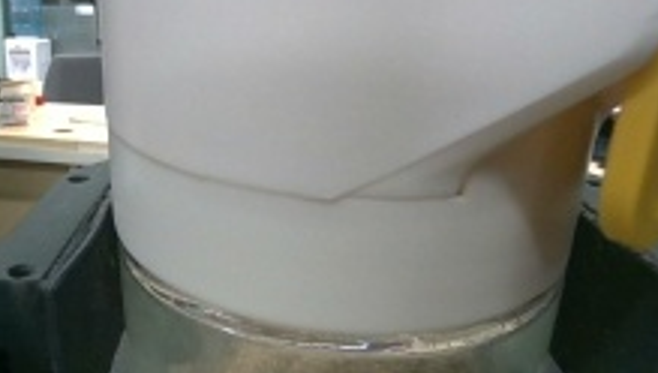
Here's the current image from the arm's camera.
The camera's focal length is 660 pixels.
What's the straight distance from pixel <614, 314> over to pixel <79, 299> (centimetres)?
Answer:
roughly 6.4 cm
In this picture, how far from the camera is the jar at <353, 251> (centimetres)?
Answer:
Approximately 6.1 cm.
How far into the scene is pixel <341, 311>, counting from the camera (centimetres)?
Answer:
Somewhere near 6.4 cm.
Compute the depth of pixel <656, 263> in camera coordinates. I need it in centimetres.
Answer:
Approximately 7.6 cm.
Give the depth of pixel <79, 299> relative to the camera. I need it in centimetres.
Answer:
Looks like 7.4 cm.
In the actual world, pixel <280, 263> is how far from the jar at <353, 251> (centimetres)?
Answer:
It's about 0.7 cm.
